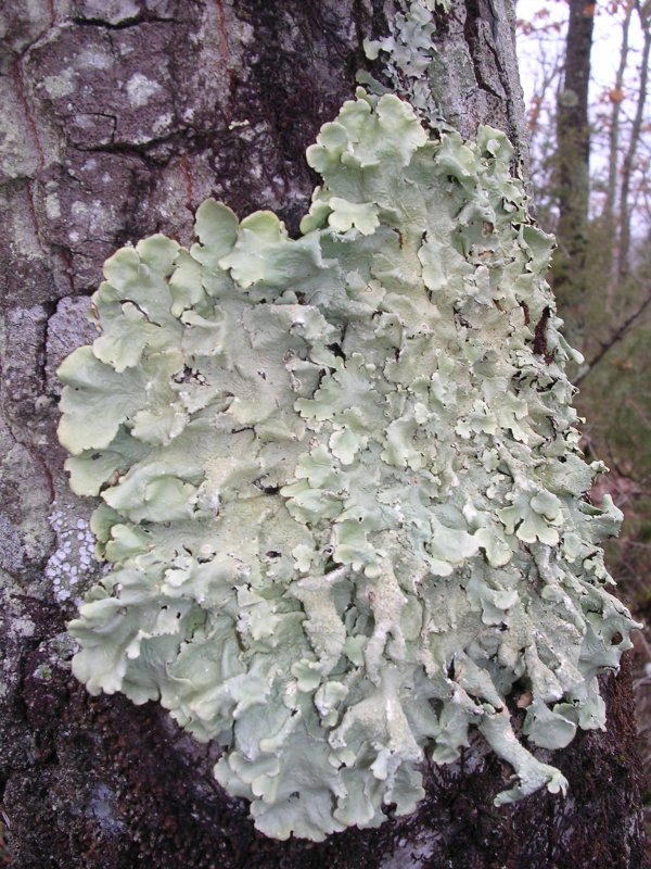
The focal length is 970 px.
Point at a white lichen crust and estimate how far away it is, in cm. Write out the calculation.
Location: (347, 482)
Opposite edges: (347, 102), (358, 825)
Size in the image = √((358 − 347)² + (825 − 102)²) = 723 px
Physical size ≈ 20.0 cm
Depth = focal length × physical size ÷ size in the image = 970 × 20.0 ÷ 723 = 26.8 cm
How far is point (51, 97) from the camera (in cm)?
25.8
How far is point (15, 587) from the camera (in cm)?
27.0
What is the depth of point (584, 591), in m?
0.289
